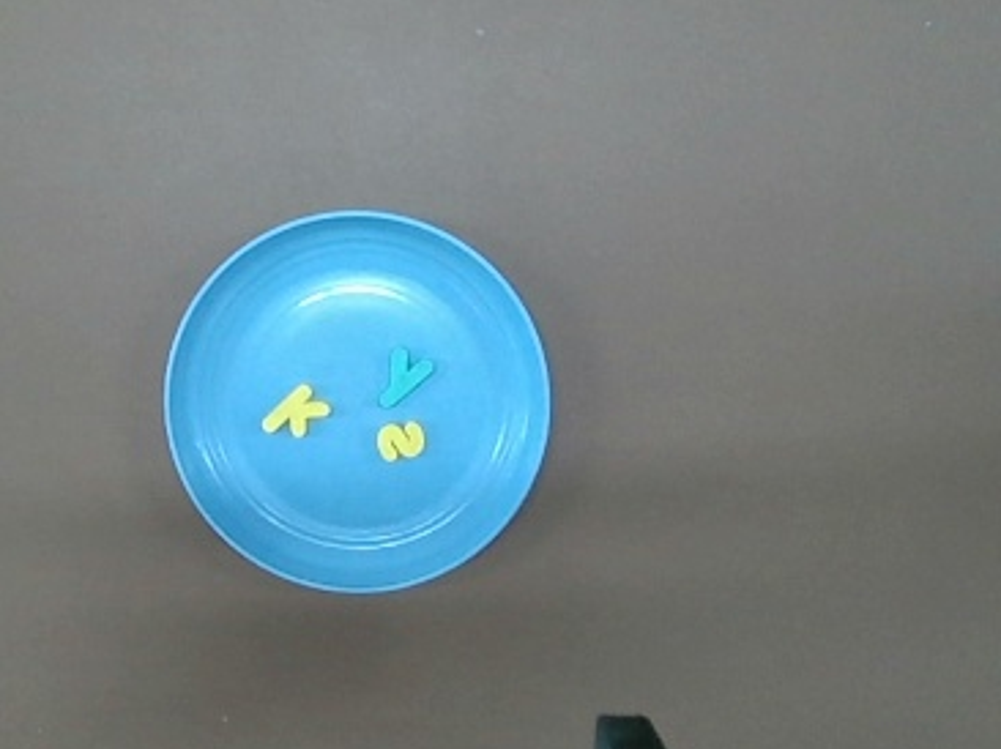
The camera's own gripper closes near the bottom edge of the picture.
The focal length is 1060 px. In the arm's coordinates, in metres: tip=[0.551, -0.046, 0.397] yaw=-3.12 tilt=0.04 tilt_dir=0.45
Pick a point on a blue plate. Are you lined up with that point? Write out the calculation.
Blue plate: pixel (359, 384)
Going straight down, the gripper lands at: (363, 378)
Gap right in the picture ≈ -0.002 m
Gap up in the picture ≈ -0.003 m
Picture right, in the arm's axes = (cos(yaw), sin(yaw)) = (cos(-3.12), sin(-3.12)) = (-1.000, -0.022)
Picture up, in the arm's axes = (-sin(yaw), cos(yaw)) = (0.022, -1.000)
Move = gap right × picture right + gap up × picture up = -0.002 × (-1.000, -0.022) + (-0.003) × (0.022, -1.000) = (0.002, 0.003) m
Goal = tip + move = (0.551, -0.046) + (0.002, 0.003) = (0.553, -0.043) m
Length of the move = √(0.002² + 0.003²) = 0.004 m
Lined up (within 0.02 m)? 0.004 < 0.02, so yes
